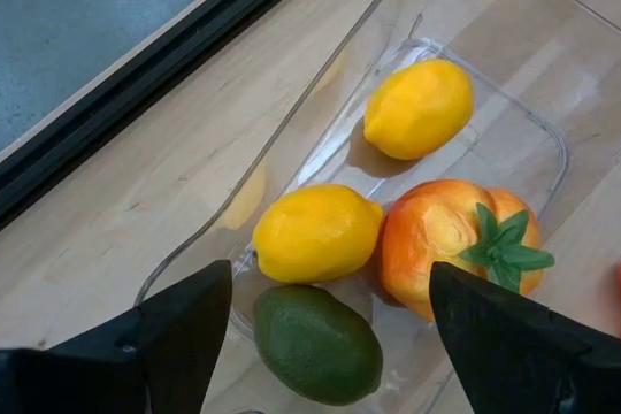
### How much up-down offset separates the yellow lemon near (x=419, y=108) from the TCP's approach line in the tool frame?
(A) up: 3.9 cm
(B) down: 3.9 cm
(A) up: 3.9 cm

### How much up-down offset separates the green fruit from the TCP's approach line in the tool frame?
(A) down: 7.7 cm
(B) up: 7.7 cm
(A) down: 7.7 cm

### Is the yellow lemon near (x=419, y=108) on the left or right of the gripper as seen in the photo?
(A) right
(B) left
(A) right

